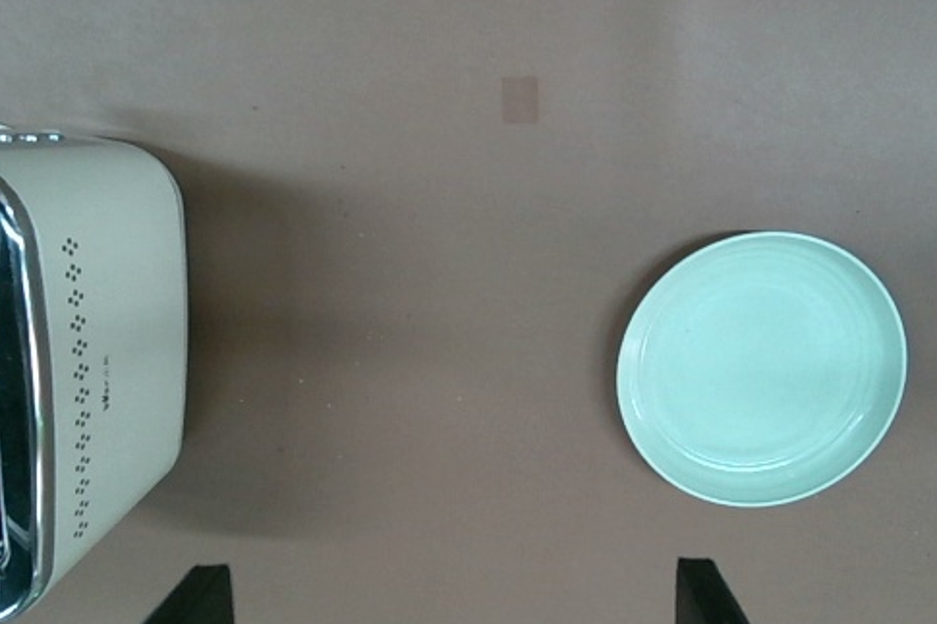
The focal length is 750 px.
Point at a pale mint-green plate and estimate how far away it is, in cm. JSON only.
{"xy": [764, 354], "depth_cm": 52.8}
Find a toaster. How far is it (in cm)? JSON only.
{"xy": [33, 259], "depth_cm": 34.6}
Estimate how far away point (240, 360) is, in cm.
53.9
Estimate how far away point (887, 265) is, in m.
0.52
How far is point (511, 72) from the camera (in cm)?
49.3
